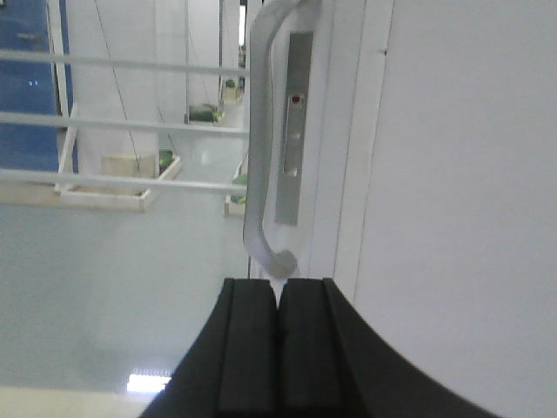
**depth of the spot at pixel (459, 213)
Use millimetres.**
538 mm

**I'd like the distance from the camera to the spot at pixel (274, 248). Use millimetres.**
537 mm

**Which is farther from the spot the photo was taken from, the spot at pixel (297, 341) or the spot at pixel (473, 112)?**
The spot at pixel (473, 112)

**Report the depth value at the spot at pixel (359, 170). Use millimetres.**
511 mm

